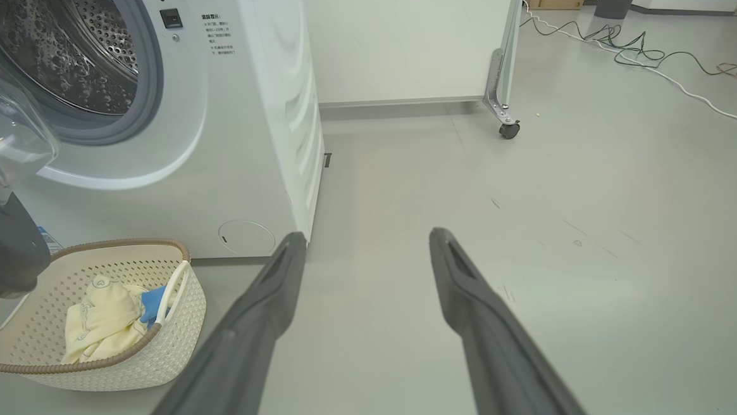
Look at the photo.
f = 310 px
**Question:** How far back from the lens is the basket at 173,339?
**Answer:** The basket at 173,339 lies at roughly 18.4 in from the camera.

**Question:** Is pixel 556,267 more in the foreground than pixel 218,79? (yes/no)
**Answer:** No.

**Question:** Roughly how much farther back than pixel 585,118 is pixel 689,2?
**Answer:** Behind pixel 585,118, at a greater camera distance, sits pixel 689,2, by 43.6 in.

**Question:** Estimate the camera's range to the clothes at 106,317.
**Answer:** The clothes at 106,317 has a depth from the camera of 18.9 in.

**Question:** quick check: pixel 399,101 or pixel 622,393 closer to cam?
**Answer:** Comparing how far pixel 399,101 and pixel 622,393 are from the camera, the nearer is pixel 622,393.

**Question:** the camera and pixel 281,128 less than 50 in apart? (yes/no)
**Answer:** Yes.

**Question:** Please estimate how far the clothes at 106,317 lies from the basket at 173,339.
**Answer:** The distance separating the clothes at 106,317 and the basket at 173,339 is roughly 4.6 in.

